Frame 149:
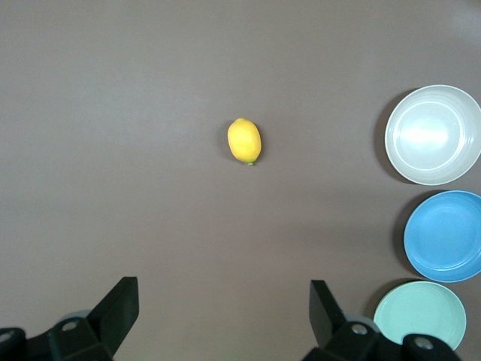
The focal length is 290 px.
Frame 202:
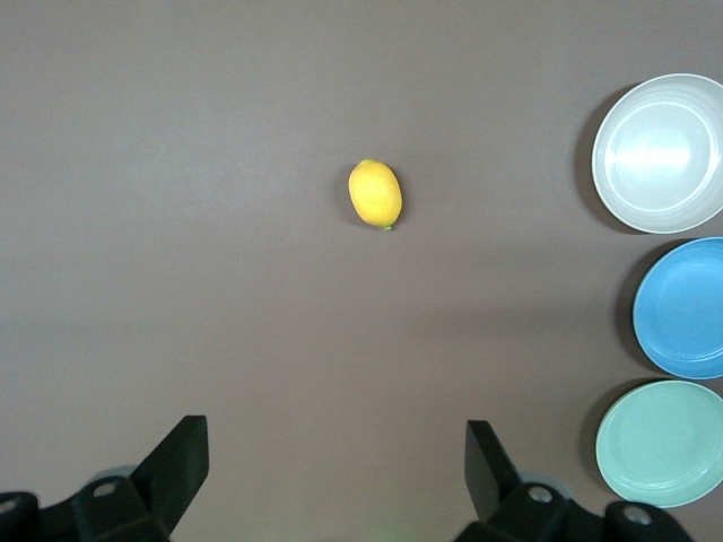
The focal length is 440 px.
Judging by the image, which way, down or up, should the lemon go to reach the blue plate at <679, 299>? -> Down.
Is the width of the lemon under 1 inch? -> No.
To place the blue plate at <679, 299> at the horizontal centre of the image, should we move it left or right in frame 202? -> Left.
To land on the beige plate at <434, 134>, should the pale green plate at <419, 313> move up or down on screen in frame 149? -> Up.
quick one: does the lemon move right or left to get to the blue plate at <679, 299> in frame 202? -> Right.
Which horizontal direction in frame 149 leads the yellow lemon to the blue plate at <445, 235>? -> Right.
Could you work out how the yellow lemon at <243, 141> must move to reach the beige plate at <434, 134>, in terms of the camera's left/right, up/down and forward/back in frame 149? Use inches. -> 15.3 inches right, then 0.8 inches up, then 1.7 inches forward.
